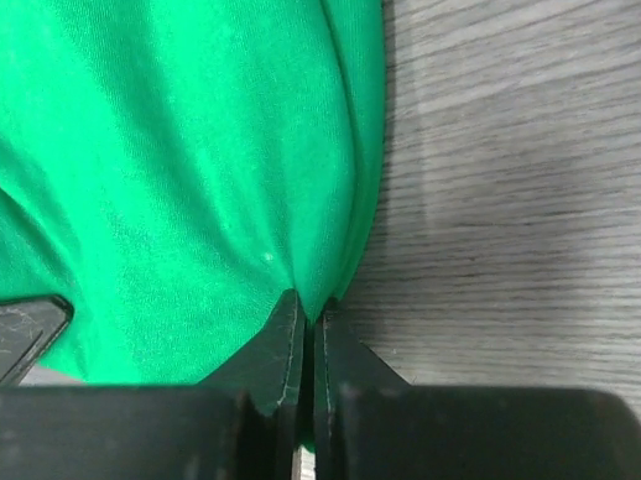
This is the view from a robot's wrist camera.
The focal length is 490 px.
closer to viewer the spot at (485, 243) vs the spot at (630, 27): spot at (630, 27)
distance between the spot at (149, 60) and the spot at (436, 61) (centimeters): 10
the spot at (436, 61) z distance from camera (centimeters): 12
farther from camera (the spot at (149, 60) vs the spot at (126, 396)): spot at (149, 60)
the spot at (126, 396) to the spot at (74, 10) straight line (centimeters): 17
viewer distance to the spot at (4, 191) (centimeters): 22
the spot at (74, 10) distance from viewpoint (centimeters): 16
